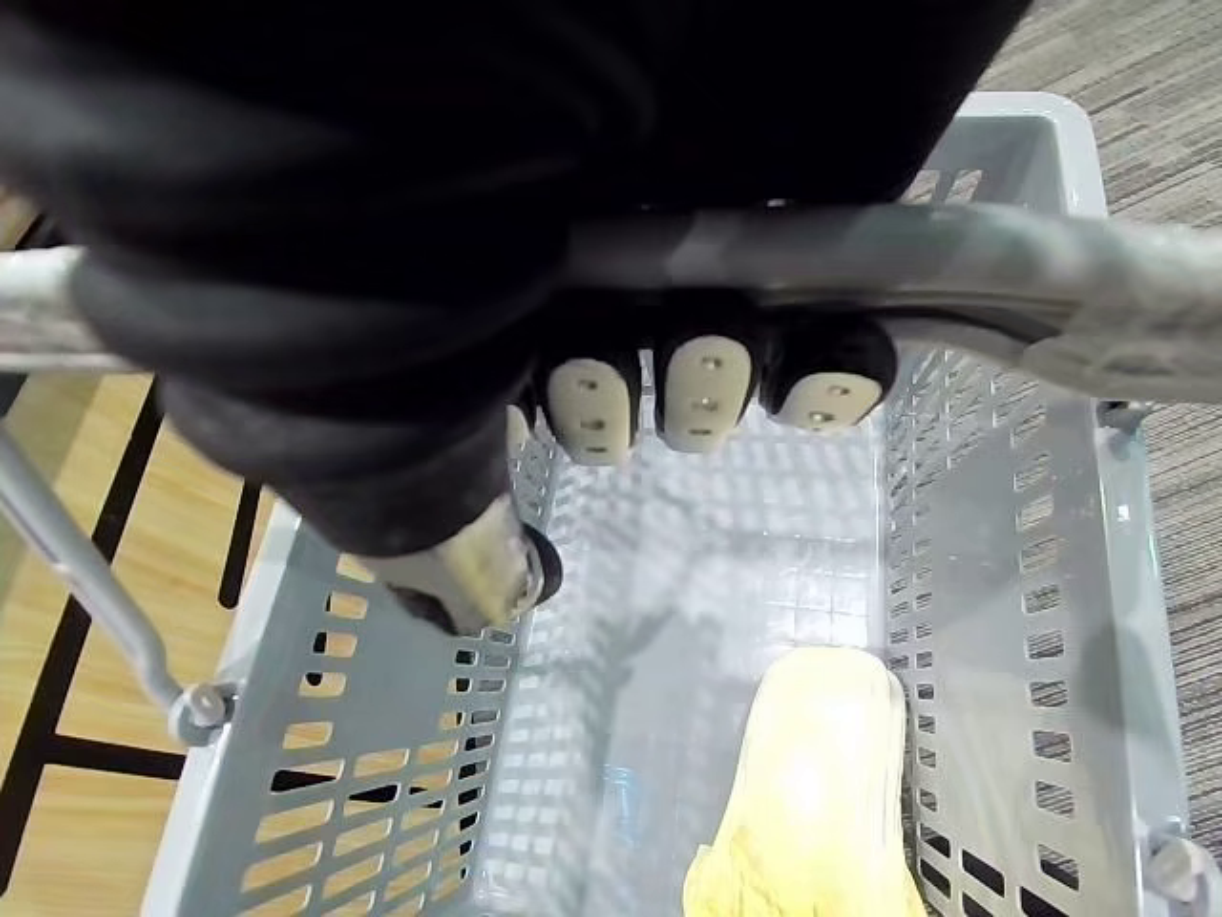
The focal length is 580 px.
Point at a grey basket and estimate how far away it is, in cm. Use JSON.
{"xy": [537, 768], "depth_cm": 31.6}
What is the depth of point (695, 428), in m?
0.095
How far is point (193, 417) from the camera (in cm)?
6.3
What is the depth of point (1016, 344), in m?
0.075
